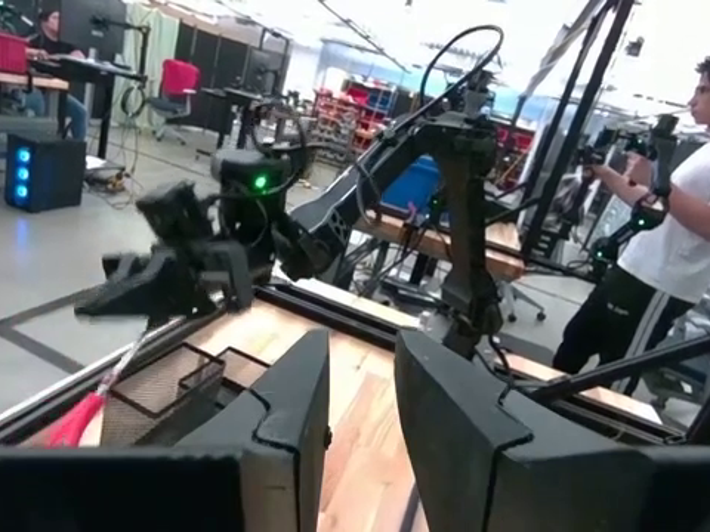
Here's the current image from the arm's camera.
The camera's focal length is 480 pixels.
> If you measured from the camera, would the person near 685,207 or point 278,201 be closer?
point 278,201
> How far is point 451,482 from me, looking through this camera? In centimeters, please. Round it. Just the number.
7
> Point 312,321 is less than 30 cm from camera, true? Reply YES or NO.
NO
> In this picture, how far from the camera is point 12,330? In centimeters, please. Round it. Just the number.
189
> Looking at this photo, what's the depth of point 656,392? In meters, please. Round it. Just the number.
2.34
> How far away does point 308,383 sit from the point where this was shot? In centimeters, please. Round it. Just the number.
8
